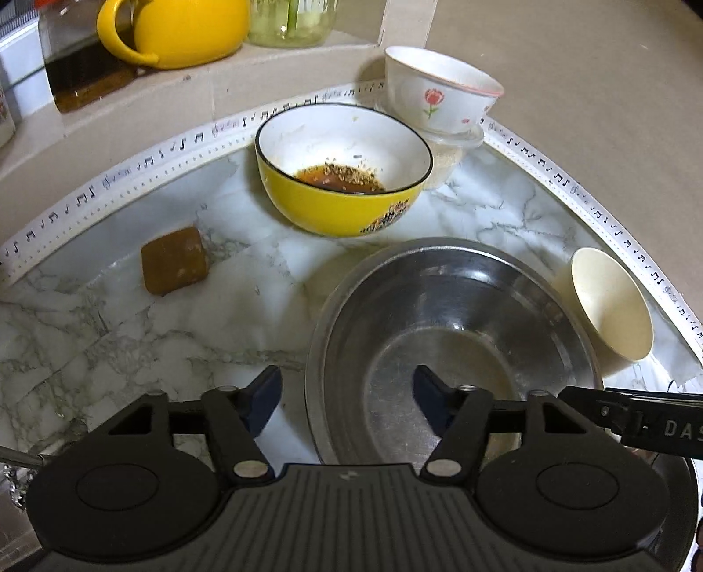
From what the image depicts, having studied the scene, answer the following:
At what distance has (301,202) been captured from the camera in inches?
7.87

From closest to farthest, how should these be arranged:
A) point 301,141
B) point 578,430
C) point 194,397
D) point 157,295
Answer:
point 578,430
point 194,397
point 157,295
point 301,141

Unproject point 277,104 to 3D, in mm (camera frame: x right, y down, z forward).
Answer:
(-60, -161, 244)

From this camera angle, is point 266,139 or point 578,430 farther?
point 266,139

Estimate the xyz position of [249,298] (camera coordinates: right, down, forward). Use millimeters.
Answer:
(-69, 4, 224)

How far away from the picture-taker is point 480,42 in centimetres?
24.9

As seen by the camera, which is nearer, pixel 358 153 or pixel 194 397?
pixel 194 397

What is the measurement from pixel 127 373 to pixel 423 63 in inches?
14.59

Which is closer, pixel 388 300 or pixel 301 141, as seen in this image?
pixel 388 300

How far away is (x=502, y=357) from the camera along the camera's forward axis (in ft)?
0.710

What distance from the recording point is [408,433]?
0.607ft

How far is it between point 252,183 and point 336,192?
124mm

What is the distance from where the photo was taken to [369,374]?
20.0 cm

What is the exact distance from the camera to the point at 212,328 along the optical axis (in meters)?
0.208

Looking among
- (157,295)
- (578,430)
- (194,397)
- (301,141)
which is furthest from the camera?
(301,141)

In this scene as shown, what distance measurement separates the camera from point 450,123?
24.3 cm

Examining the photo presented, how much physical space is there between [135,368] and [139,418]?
0.436 feet

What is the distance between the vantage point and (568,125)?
237 mm

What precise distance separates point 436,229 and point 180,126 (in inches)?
9.21

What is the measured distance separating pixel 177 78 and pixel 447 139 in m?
0.223

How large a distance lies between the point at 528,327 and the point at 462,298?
0.054m

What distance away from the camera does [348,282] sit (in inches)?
6.91

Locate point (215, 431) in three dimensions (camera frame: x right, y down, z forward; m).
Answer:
(-0.033, 0.034, 0.072)
